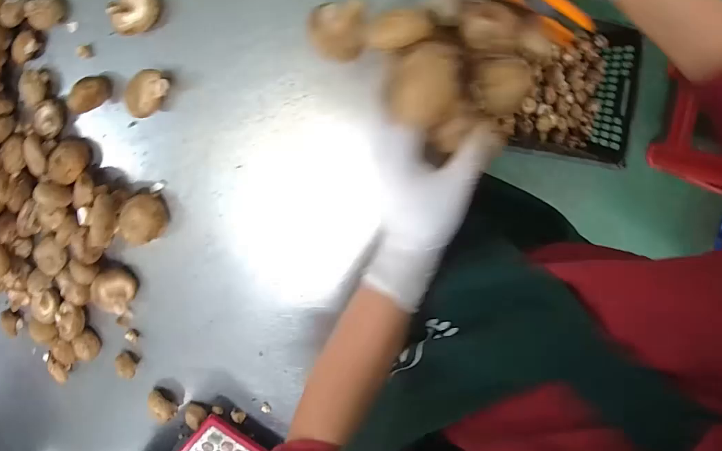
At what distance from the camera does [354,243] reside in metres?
0.402

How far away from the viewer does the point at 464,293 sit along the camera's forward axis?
12.33 inches

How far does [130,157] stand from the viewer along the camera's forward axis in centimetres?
39.1

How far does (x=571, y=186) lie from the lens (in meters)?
1.220

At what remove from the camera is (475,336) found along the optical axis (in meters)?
0.276

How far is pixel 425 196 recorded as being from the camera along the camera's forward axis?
0.303 meters

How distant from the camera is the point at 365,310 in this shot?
32.1cm

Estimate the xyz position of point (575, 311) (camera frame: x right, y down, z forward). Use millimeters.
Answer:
(114, 47, 202)

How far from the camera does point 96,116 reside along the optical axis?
0.383 metres

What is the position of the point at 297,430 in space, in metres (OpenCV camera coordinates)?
(-0.052, 0.166, 0.311)

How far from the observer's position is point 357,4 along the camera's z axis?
0.299 meters
